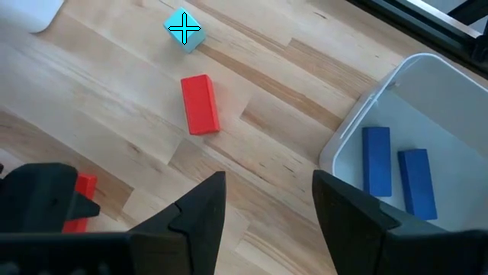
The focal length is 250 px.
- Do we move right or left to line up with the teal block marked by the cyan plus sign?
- left
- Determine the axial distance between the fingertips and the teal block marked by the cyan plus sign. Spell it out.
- nineteen centimetres
